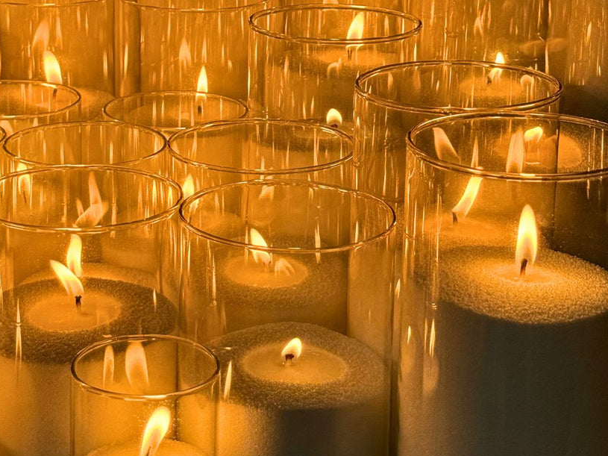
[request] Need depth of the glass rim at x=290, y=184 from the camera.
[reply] About 88.6 cm
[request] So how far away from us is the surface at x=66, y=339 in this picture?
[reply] About 84.6 cm
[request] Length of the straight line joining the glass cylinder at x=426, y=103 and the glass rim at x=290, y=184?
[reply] About 8.7 cm
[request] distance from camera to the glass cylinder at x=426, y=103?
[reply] About 93.4 cm
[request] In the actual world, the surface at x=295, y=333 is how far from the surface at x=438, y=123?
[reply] About 10.6 cm
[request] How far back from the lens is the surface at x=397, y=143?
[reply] About 88.9 cm
